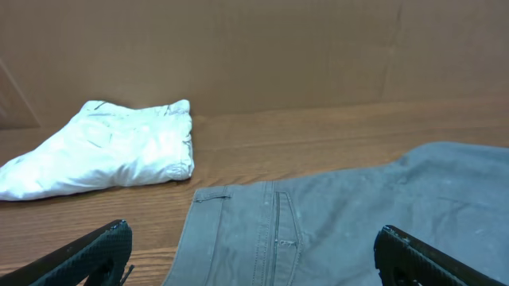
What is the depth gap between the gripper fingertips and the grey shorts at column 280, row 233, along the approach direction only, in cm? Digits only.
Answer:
15.8
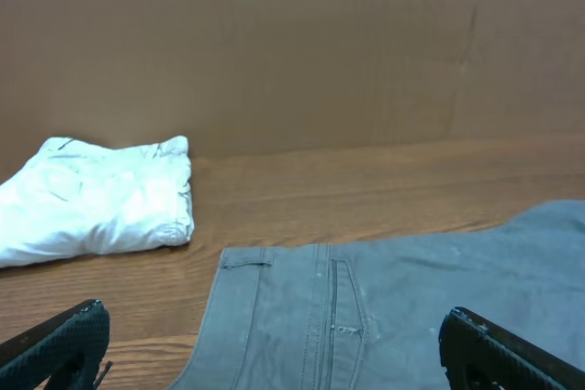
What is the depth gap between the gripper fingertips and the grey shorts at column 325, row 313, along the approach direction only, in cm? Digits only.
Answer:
16.3
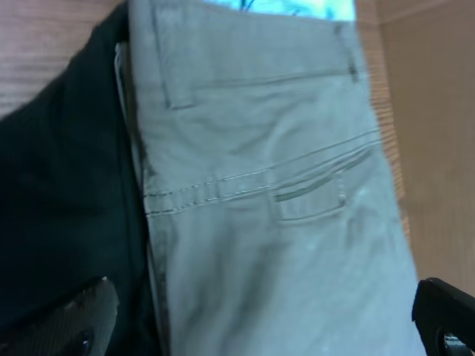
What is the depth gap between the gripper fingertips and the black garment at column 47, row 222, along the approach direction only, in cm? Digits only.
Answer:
4.7
